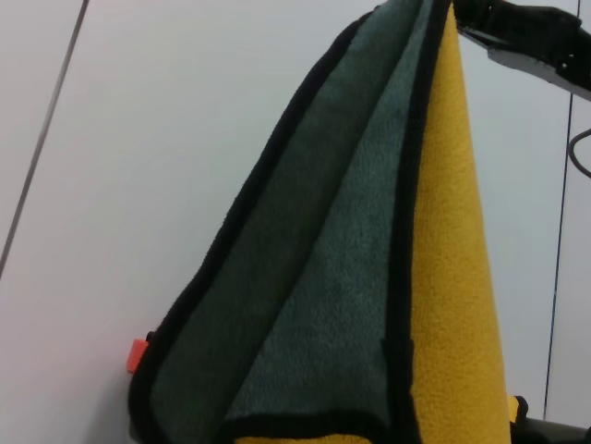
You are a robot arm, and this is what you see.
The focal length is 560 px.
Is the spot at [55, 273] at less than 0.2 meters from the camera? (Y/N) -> N
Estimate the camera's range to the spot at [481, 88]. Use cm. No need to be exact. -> 78 centimeters
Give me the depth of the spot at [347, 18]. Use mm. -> 628 millimeters
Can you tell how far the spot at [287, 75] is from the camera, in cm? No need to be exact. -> 57 centimeters
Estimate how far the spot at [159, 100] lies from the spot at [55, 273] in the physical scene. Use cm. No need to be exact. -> 17 centimeters
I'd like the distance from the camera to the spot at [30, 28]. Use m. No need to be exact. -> 0.41 meters
